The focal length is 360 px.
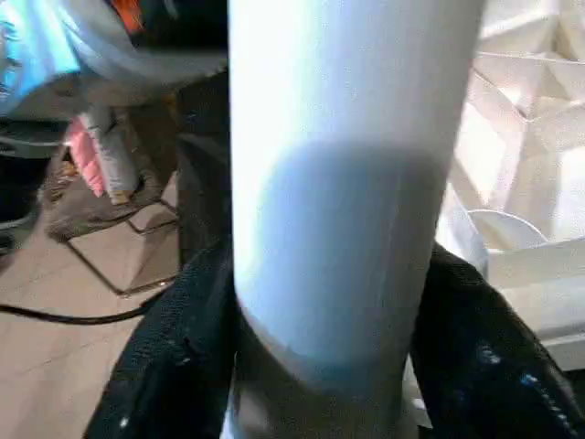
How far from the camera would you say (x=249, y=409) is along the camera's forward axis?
0.080 meters

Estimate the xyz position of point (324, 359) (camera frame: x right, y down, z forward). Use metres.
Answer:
(0.006, 0.026, 0.069)

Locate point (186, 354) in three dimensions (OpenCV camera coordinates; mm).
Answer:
(-19, 23, 63)

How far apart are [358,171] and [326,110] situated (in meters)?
0.010

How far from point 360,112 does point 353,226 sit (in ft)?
0.058

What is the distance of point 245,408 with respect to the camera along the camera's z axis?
81 millimetres

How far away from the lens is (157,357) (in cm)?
6.1

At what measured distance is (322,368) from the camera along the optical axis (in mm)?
70

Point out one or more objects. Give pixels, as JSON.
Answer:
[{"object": "socket", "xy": [490, 232]}]

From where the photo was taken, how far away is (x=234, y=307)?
0.077m

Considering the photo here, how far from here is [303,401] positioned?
2.93 inches

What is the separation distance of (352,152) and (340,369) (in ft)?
0.141

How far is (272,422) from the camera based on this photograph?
78mm

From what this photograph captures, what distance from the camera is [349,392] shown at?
0.241ft

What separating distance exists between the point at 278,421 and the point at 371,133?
2.49 inches
